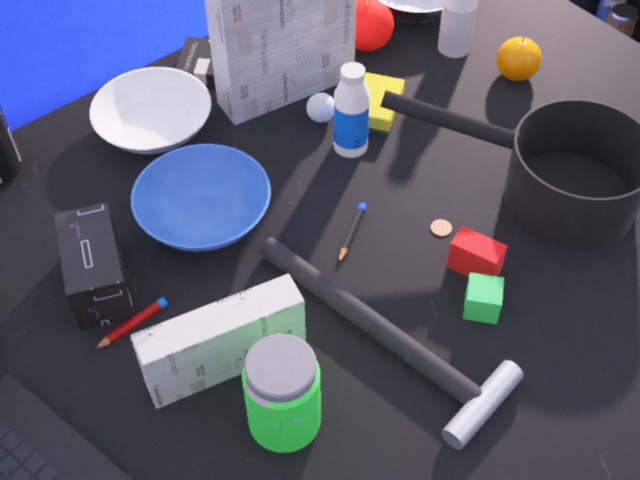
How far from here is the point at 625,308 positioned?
3.297 feet

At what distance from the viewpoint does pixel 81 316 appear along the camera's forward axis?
96.9 cm

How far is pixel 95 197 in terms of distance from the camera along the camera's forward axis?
1.117m

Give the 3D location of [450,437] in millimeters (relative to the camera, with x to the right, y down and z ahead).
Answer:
(133, 202, 887)

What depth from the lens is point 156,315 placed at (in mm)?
1002

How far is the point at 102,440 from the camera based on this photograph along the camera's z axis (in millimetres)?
904

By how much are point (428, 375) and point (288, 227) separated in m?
0.270

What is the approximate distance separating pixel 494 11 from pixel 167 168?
59.4 centimetres

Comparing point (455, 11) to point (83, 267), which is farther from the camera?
point (455, 11)

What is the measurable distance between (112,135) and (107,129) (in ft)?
0.037

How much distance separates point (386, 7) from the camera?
4.154 ft

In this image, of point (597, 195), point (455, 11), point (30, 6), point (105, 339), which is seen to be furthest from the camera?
point (30, 6)

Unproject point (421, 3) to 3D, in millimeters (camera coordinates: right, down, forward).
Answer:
(159, -371, 1364)

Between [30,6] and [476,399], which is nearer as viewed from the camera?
[476,399]

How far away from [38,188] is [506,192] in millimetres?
602

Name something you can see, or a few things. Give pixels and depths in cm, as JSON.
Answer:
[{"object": "box", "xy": [215, 339], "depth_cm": 88.0}, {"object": "pencil", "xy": [352, 230], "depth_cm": 106.8}]

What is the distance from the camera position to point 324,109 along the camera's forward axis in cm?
117.3

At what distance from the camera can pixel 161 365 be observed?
870 mm
